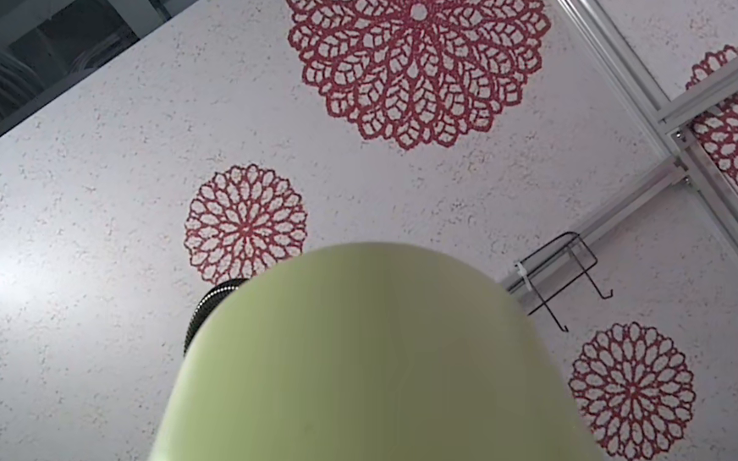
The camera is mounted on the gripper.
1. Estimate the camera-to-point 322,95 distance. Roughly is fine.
about 81 centimetres
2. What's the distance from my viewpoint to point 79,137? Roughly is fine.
about 81 centimetres
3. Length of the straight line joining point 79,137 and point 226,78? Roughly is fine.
about 22 centimetres
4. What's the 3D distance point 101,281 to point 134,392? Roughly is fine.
about 15 centimetres
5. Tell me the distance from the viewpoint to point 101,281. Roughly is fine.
about 79 centimetres
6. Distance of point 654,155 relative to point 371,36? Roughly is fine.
about 43 centimetres
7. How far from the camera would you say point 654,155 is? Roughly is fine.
about 79 centimetres
